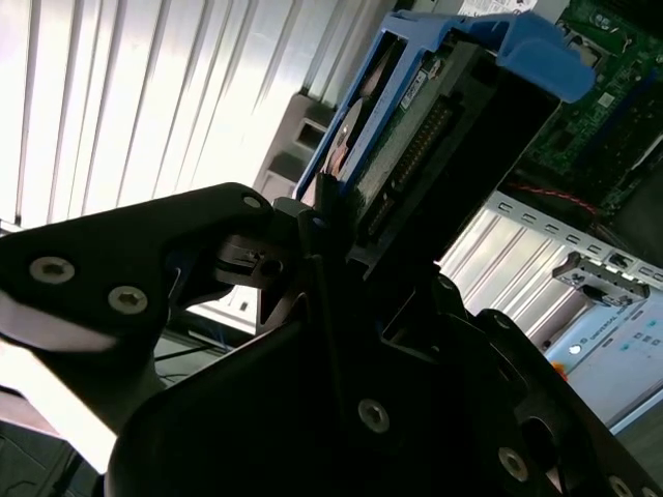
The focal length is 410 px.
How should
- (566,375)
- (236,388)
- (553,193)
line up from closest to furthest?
1. (236,388)
2. (553,193)
3. (566,375)

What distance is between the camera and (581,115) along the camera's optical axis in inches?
16.76

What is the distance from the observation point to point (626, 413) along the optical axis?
0.652 metres

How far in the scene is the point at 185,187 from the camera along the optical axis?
0.504 meters

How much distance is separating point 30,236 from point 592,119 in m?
0.503

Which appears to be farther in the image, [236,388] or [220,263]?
[220,263]

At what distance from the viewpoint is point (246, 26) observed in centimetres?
41.2

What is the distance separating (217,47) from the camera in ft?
1.386

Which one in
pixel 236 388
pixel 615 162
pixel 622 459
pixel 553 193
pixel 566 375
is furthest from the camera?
pixel 566 375

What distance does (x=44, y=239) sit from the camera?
0.073 metres

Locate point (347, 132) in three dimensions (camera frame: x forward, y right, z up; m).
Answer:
(0.179, 0.007, 0.050)

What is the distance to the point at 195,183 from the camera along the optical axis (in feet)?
1.642

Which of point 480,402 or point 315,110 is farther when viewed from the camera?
point 315,110

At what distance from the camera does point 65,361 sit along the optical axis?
0.067m

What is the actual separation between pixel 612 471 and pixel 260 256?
0.092 metres

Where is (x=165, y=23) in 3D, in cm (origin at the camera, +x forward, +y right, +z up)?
(41.2, -16.8, 22.6)

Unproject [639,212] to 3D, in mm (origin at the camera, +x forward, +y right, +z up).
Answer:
(449, 342, 37)

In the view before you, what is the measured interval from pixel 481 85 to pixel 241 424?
3.53 inches

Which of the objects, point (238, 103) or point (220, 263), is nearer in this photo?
point (220, 263)

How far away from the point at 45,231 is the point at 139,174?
0.467 meters

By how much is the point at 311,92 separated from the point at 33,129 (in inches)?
12.93

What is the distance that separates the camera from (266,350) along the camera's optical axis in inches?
3.04

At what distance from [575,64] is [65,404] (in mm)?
120
